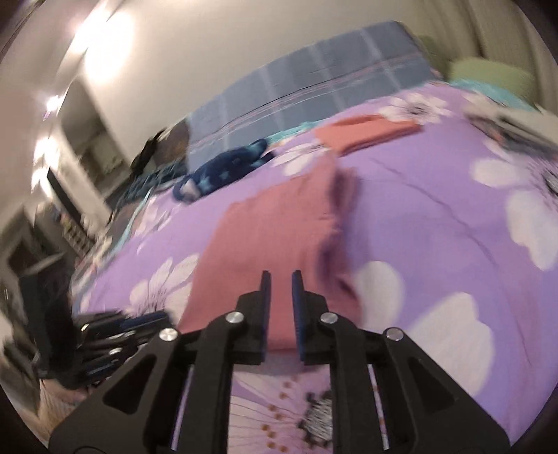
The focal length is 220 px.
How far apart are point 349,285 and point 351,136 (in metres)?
0.329

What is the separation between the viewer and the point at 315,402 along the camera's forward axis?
0.110 metres

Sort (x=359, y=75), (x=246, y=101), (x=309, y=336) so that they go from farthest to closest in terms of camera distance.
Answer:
(x=246, y=101) > (x=359, y=75) > (x=309, y=336)

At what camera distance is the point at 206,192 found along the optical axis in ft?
1.980

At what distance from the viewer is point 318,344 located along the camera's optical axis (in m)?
0.070

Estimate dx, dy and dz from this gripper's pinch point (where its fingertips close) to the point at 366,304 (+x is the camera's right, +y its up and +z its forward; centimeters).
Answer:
(6.7, -2.8, 2.1)

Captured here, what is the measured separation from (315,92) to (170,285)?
3.352ft

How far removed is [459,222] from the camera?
14.2cm

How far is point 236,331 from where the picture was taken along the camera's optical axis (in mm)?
72

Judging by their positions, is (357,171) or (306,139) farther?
(306,139)

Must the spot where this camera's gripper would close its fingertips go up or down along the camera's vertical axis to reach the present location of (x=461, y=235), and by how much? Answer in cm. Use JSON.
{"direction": "up", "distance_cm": 2.5}

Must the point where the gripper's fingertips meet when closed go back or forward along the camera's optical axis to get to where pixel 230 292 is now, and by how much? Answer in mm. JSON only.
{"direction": "forward", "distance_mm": 84}

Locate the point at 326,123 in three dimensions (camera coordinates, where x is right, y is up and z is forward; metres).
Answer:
(0.147, 0.306, 0.614)

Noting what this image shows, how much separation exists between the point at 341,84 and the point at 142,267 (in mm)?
1099

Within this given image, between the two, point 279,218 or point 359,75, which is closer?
point 279,218

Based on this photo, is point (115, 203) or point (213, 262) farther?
point (115, 203)

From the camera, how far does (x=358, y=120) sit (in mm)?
523

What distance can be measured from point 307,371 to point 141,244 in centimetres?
71.4

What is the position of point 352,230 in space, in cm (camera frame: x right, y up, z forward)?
(7.5, -0.9, 21.3)

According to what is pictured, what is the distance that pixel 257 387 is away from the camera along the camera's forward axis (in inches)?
5.47

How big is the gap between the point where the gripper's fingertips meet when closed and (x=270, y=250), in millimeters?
116

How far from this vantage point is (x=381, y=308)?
141 mm

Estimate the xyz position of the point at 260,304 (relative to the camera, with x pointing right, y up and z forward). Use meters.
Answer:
(-0.009, -0.037, 0.092)

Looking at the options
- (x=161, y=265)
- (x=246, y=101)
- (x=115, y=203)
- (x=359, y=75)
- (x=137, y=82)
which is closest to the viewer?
(x=161, y=265)

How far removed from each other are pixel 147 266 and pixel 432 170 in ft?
1.824

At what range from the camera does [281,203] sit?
324 mm

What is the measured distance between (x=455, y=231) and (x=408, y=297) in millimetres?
74
